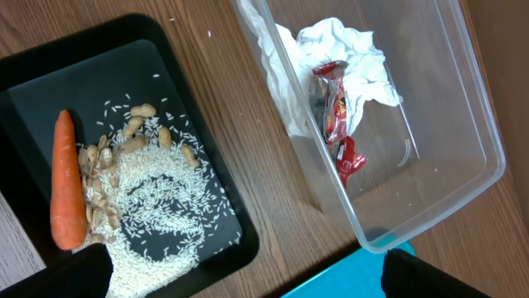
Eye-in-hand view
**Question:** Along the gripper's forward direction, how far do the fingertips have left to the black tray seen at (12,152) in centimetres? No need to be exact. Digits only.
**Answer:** 18

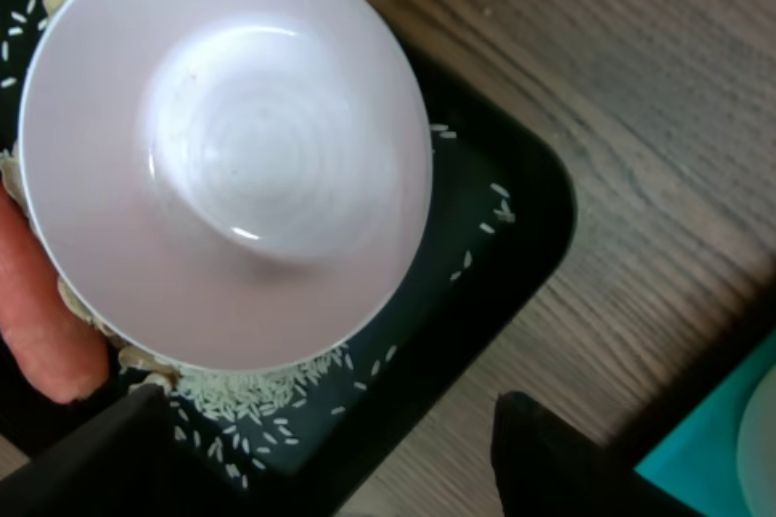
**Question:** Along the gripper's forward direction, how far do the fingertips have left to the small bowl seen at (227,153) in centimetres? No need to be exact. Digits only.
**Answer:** 11

